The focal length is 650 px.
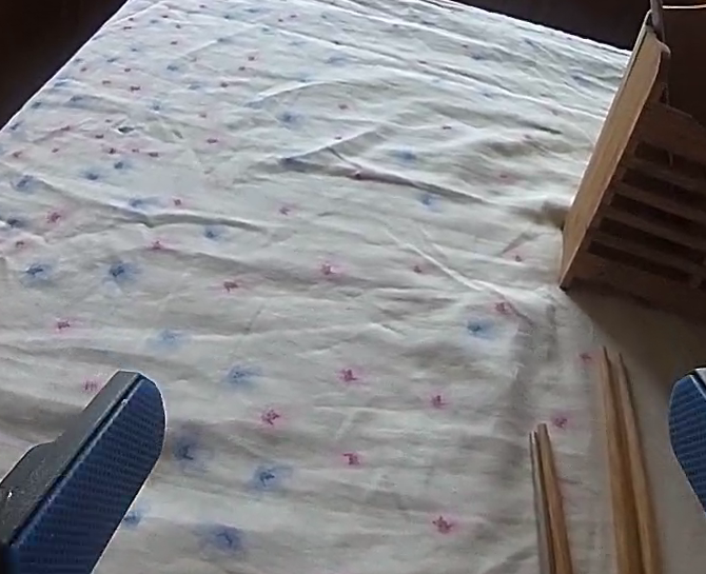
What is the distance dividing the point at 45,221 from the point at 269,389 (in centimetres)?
14.5

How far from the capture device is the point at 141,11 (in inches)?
18.71

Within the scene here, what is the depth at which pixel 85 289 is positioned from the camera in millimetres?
278

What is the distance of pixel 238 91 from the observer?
41.3 centimetres

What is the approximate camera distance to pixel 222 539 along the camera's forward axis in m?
0.21

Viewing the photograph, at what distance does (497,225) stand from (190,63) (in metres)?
0.24

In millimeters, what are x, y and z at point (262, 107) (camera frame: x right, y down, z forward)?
(-59, -113, 404)

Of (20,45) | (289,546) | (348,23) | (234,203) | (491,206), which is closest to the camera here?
(289,546)

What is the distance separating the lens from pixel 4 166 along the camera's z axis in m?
0.32

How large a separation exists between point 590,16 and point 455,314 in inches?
52.05

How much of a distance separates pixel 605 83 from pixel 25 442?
1.728ft

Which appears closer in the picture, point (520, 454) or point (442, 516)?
point (442, 516)

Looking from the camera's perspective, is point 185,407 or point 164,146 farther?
point 164,146

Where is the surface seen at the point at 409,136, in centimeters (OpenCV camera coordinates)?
(3.6, -9.7, 41.2)

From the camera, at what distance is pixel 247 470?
0.23 meters

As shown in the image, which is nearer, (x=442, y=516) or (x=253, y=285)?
(x=442, y=516)

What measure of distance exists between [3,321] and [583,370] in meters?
0.27

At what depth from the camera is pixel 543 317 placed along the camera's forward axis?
0.32 meters

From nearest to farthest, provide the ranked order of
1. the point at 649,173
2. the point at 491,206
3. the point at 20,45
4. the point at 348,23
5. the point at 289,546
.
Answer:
1. the point at 289,546
2. the point at 649,173
3. the point at 491,206
4. the point at 348,23
5. the point at 20,45

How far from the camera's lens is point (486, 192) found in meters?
0.39

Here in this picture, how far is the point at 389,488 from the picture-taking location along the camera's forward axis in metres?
0.24

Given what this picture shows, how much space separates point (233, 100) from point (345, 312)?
0.604 ft

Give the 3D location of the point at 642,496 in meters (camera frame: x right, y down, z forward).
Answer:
(0.120, 0.093, 0.248)
